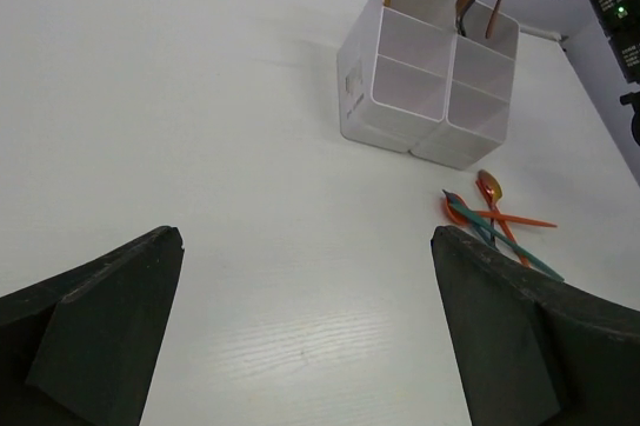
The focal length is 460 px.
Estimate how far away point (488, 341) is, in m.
0.102
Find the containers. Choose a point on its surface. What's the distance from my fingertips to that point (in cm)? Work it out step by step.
Where the fingertips would meet: at (306, 232), depth: about 14.9 cm
Containers: at (359, 95), depth: about 50.0 cm
Ahead = object depth - fingertip depth = 50.0 - 14.9 = 35.1 cm
Right of the fingertips: about 4.4 cm
Down from the fingertips: about -10.9 cm
Distance = sqrt(ahead^2 + right^2 + down^2) = sqrt(35.1^2 + 4.4^2 + (-10.9)^2) = 37.0 cm
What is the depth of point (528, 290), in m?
0.088
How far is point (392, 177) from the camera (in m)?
0.534
